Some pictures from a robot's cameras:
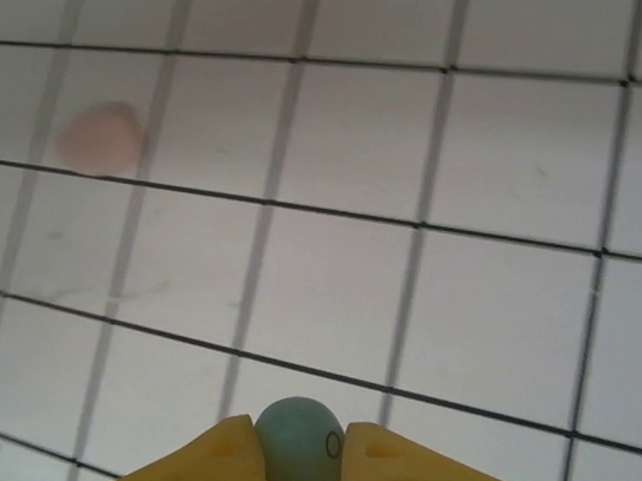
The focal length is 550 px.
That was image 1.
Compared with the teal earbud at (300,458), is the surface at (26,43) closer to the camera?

no

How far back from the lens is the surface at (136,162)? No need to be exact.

From the lens, the surface at (136,162) is about 15 inches away.

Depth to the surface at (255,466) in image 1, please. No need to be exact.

The distance between the camera and the surface at (255,466) in image 1 comes out to 3 inches.

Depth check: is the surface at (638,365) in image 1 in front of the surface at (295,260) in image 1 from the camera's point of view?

yes

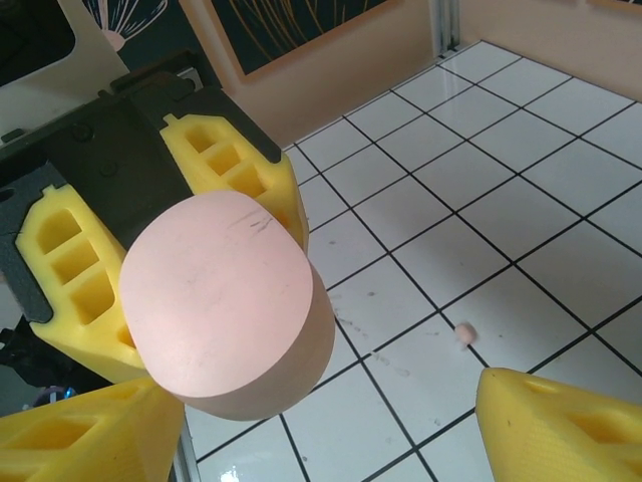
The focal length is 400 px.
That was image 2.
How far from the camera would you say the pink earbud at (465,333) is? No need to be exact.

The image puts the pink earbud at (465,333) at a depth of 16 inches.

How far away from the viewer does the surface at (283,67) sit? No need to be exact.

The camera depth at the surface at (283,67) is 27 inches.

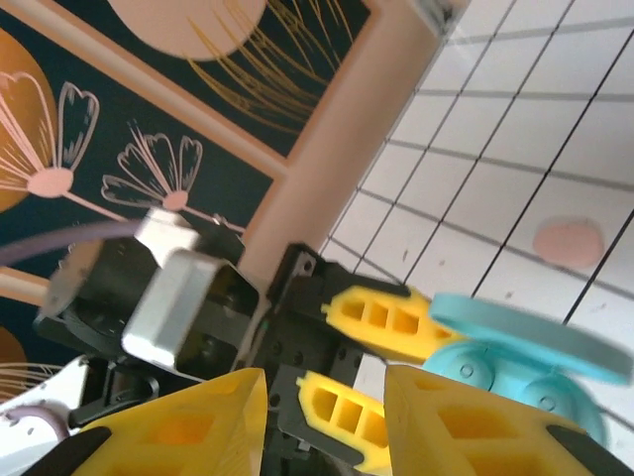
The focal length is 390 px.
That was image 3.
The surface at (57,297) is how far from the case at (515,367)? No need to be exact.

The case at (515,367) and the surface at (57,297) sit about 9 inches from each other.

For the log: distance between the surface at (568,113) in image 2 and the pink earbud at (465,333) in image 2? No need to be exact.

The Euclidean distance from the surface at (568,113) in image 2 to the pink earbud at (465,333) in image 2 measures 15 inches.

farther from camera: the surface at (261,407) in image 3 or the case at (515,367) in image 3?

Depth comparison of the surface at (261,407) in image 3 and the case at (515,367) in image 3: the farther is the case at (515,367) in image 3.

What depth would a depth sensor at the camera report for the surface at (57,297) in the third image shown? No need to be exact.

The distance between the camera and the surface at (57,297) in the third image shown comes out to 8 inches.

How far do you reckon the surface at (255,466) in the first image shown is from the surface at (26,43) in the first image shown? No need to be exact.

The estimated distance from the surface at (26,43) in the first image shown to the surface at (255,466) in the first image shown is 19 inches.

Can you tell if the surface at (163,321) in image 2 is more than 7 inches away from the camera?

no

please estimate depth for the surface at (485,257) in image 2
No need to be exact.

The surface at (485,257) in image 2 appears at a camera distance of 18 inches.

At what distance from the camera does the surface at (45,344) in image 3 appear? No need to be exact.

Looking through the camera, the surface at (45,344) in image 3 is about 23 inches away.

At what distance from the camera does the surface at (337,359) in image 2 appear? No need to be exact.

The distance between the lens and the surface at (337,359) in image 2 is 17 inches.

